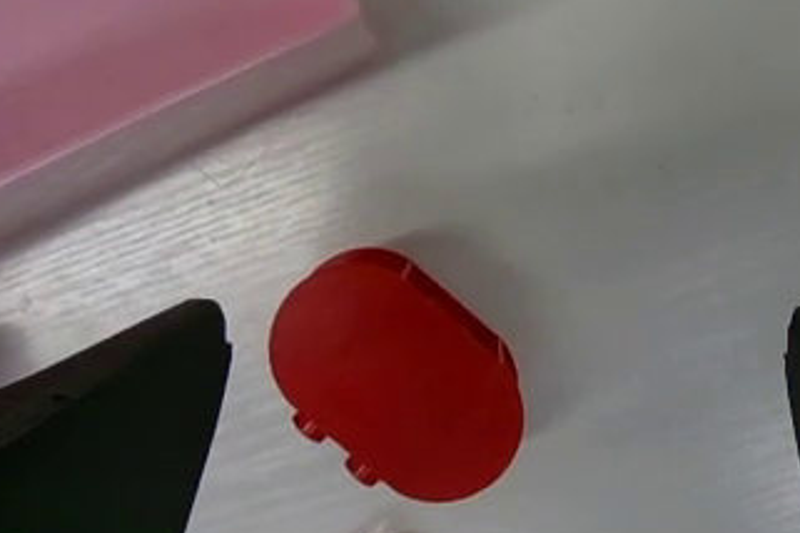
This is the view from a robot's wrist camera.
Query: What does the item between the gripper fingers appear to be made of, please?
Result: Most likely plastic.
Query: From the fingertips, how far forward (along the gripper axis) is the rounded red lego at (397,377), in m?
Result: 0.029 meters.
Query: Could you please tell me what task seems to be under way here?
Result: Possibly picking up an item with a gripper.
Query: Would the gripper have to move left or right to meet the rounded red lego at (397,377)?
Result: Left.
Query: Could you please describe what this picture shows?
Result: A red toy-brick-like piece with rounded ends lies on a pale, wood-grained surface between two dark gripper fingers, with part of a pink object at the upper left.
